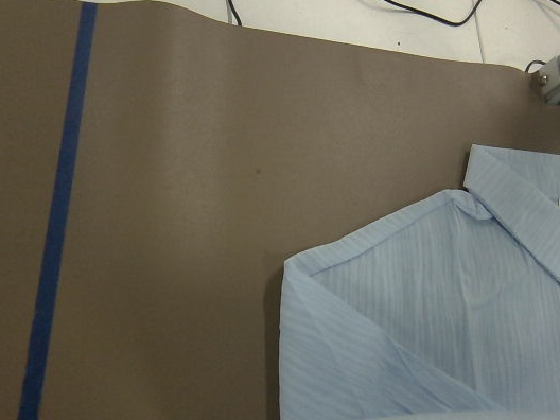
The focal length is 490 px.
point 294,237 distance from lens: 13 inches.
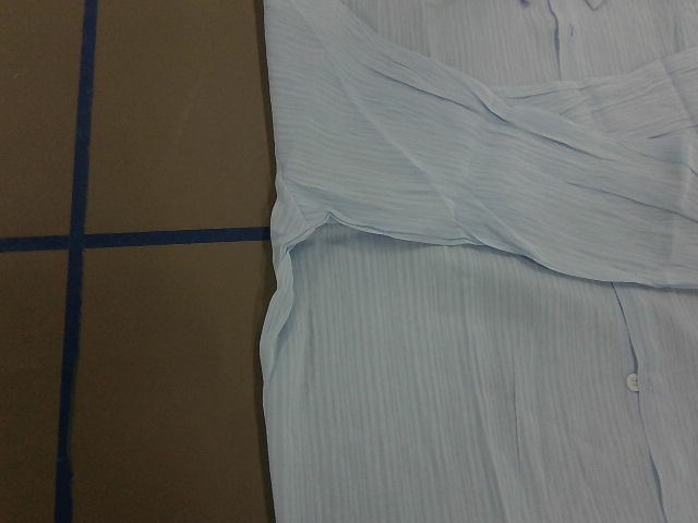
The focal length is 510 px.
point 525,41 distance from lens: 17 inches.
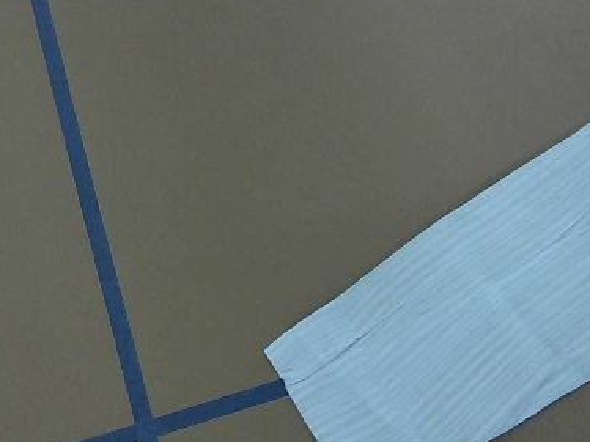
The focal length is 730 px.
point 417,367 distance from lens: 16 inches.
